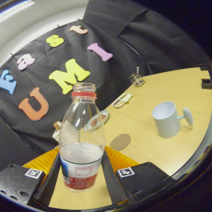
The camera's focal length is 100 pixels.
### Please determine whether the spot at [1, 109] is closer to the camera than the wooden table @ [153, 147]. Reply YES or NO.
NO.

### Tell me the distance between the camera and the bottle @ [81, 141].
91 mm.

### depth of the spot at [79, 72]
859 mm.

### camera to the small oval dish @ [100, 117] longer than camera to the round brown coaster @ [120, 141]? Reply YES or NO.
NO.

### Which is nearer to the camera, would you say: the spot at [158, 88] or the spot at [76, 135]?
The spot at [76, 135].

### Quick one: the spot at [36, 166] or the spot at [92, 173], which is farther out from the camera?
The spot at [92, 173].

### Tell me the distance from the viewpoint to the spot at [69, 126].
93 mm.

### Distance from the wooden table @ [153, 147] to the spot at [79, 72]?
897 mm.

